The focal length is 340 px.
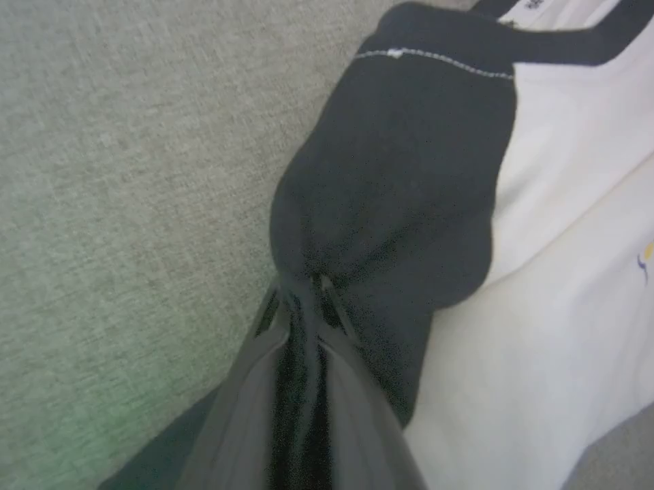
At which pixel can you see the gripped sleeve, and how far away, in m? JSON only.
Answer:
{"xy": [383, 177], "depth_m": 0.104}

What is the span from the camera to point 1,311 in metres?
0.08

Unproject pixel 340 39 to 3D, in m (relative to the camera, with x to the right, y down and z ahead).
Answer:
(0.005, -0.073, 0.117)

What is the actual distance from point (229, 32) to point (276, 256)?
7.8 cm

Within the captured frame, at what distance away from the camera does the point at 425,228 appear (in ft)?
0.35

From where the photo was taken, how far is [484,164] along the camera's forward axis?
11.4 centimetres

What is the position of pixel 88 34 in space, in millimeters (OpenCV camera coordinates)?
(-75, -66, 98)

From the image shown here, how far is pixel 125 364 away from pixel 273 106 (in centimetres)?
8.6

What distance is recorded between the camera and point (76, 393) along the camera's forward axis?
8.3 centimetres

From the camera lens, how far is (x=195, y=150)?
9.9cm

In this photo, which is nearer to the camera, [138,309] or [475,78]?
[138,309]

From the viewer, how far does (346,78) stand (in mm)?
110

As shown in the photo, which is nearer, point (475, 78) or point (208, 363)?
point (208, 363)

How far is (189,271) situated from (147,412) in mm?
38

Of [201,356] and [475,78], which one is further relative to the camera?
[475,78]

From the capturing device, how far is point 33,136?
0.293 feet

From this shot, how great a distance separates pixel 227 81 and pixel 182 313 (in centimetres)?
7.3

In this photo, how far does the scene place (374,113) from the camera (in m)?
0.10
